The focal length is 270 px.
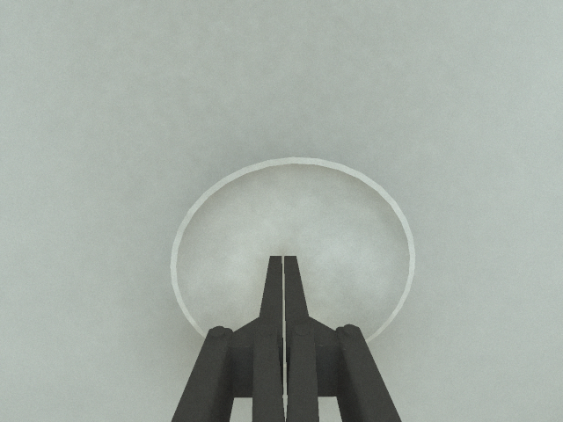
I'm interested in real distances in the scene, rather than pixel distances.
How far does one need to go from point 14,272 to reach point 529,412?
43.1cm

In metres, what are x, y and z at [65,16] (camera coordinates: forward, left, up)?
(0.132, 0.104, 0.094)

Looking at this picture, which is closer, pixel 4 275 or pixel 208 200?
pixel 208 200

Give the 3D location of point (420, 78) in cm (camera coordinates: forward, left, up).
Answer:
(14.7, -7.4, 7.1)

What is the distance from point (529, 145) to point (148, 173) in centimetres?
22.5

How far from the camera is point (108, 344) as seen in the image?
20.4 cm

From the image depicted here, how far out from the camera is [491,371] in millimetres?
229

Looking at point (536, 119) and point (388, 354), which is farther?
point (388, 354)

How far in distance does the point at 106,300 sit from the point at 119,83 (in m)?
0.142

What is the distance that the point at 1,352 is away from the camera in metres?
0.203

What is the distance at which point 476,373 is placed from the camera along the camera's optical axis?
0.229 m

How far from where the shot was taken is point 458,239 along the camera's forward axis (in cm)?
18.3

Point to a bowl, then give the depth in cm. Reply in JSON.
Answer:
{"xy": [305, 222], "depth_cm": 17.1}

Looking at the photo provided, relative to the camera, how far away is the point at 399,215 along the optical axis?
0.460 ft

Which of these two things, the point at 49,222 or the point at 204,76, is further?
the point at 49,222

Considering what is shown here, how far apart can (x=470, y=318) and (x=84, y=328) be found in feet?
0.935

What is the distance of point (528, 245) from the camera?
0.613 feet

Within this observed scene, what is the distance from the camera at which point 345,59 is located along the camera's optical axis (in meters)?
0.143
